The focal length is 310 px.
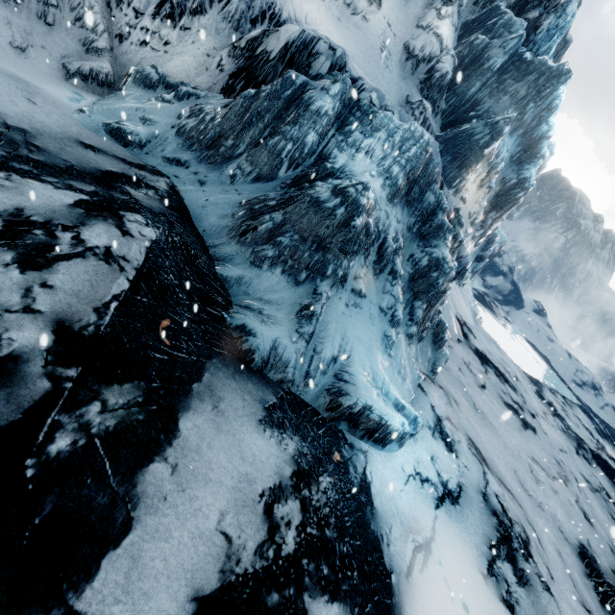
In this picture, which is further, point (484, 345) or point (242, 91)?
point (484, 345)

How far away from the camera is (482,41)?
63.6 ft

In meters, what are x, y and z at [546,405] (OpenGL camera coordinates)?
(15.79, -6.45, -20.33)

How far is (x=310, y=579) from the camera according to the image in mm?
3697

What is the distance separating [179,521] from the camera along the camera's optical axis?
3.33 meters

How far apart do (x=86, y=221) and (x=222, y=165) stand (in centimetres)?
489

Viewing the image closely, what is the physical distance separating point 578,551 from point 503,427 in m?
4.12

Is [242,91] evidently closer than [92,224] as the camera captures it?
No

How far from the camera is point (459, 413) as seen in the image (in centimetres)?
1071

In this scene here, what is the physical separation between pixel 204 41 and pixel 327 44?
3934 millimetres

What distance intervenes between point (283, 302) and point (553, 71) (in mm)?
25815

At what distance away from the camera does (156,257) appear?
4.61m

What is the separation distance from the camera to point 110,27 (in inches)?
346

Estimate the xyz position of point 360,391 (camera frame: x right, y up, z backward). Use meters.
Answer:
(1.14, -1.79, -6.55)

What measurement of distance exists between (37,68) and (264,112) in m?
5.60

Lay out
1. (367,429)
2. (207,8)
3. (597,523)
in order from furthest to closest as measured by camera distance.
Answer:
(597,523) → (207,8) → (367,429)

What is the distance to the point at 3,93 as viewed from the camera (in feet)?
20.7

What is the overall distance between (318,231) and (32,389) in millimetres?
5684

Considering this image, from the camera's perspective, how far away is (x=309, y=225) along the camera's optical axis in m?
7.12

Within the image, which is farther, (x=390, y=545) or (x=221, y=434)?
(x=390, y=545)

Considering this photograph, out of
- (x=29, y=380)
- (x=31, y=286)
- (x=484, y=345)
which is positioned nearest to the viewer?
(x=29, y=380)

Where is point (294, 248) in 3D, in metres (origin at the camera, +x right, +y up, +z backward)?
(-0.30, 1.37, -7.12)

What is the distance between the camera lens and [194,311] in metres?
5.04
